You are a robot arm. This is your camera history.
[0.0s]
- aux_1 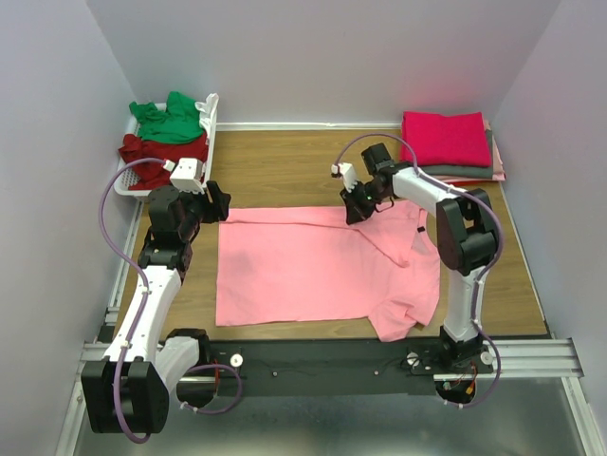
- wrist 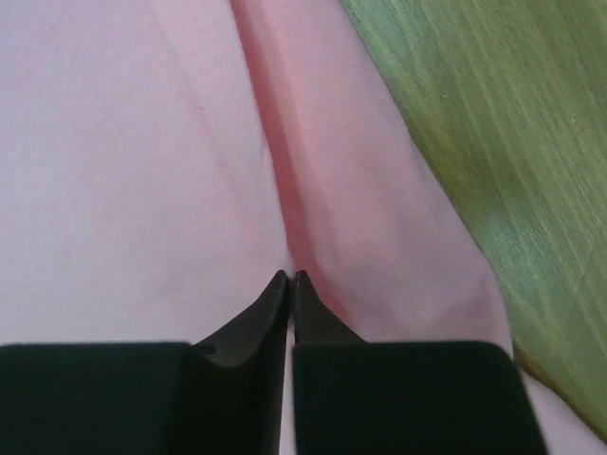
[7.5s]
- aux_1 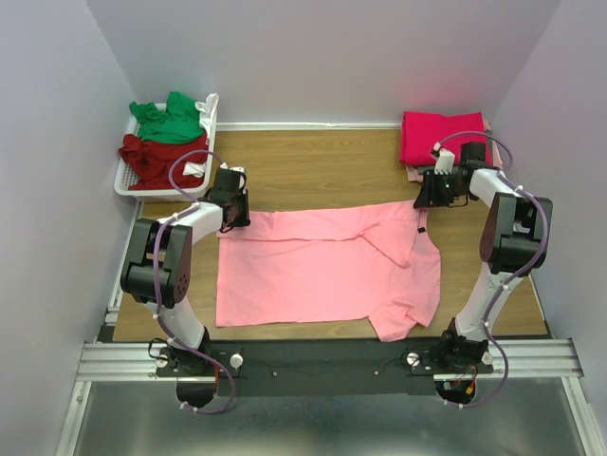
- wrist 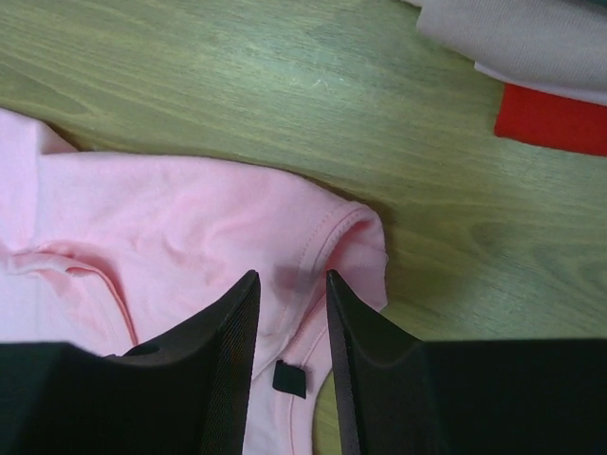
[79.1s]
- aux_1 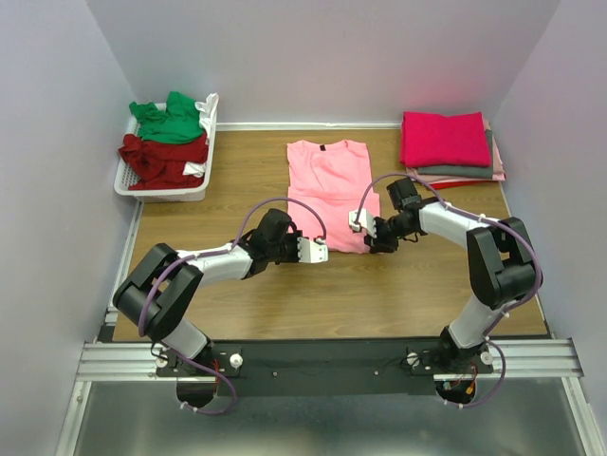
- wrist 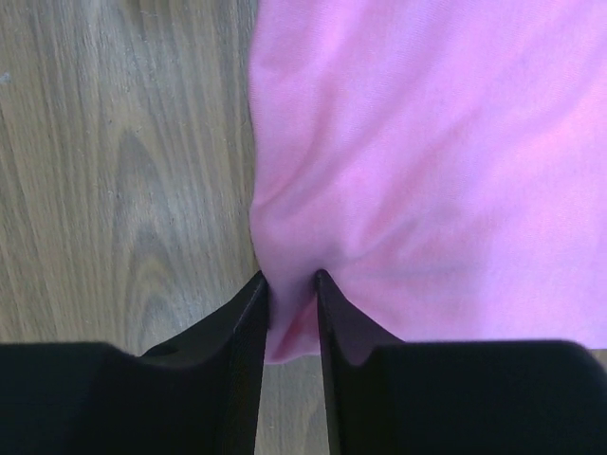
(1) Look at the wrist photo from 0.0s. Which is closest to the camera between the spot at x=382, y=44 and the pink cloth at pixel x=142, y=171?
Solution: The spot at x=382, y=44, I think.
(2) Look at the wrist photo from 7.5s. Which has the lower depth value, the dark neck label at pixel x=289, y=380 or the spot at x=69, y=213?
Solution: The dark neck label at pixel x=289, y=380.
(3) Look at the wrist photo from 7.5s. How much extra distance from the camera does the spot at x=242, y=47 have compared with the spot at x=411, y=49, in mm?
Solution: It's 24 millimetres farther away.
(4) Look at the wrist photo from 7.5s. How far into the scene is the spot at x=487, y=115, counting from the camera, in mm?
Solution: About 132 millimetres.
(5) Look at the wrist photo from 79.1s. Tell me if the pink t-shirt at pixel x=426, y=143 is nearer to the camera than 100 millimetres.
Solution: No.
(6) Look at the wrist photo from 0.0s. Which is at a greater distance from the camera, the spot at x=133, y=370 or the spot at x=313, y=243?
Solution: The spot at x=313, y=243 lies farther out.
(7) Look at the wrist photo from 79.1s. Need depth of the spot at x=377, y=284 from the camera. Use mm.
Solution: About 149 millimetres.
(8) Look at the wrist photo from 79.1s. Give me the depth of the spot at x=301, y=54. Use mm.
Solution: Roughly 128 millimetres from the viewpoint.
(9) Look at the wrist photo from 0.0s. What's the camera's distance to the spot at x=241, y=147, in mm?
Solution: Close to 158 millimetres.
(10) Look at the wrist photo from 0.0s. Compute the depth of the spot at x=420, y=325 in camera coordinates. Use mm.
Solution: I'd say 161 millimetres.
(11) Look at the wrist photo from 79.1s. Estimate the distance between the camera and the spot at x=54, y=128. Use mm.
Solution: Close to 135 millimetres.
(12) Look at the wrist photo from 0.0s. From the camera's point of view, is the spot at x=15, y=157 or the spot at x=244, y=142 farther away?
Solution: It's the spot at x=15, y=157.
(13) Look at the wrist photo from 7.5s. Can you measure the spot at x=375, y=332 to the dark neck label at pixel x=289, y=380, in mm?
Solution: I get 120 millimetres.
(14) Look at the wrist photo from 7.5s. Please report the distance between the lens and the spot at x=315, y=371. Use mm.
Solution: Looks like 188 millimetres.
